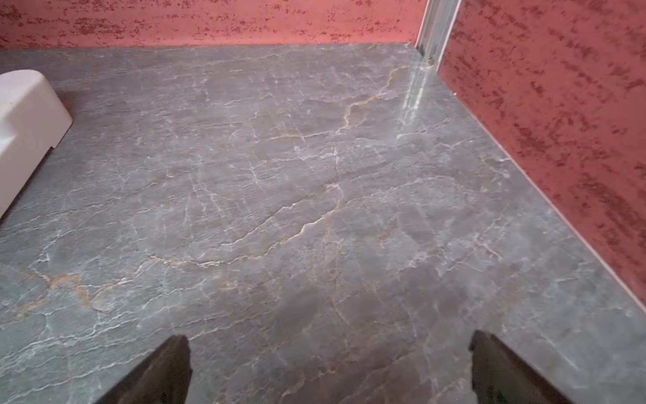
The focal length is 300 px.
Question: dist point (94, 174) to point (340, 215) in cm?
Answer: 19.3

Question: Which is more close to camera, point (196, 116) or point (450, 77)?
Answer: point (196, 116)

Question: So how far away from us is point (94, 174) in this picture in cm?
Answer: 23.0

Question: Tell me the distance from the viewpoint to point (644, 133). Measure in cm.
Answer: 22.9

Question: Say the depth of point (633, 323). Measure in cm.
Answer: 18.7

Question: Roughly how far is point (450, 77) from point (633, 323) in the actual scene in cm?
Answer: 35.9

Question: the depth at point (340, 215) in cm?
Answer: 22.2

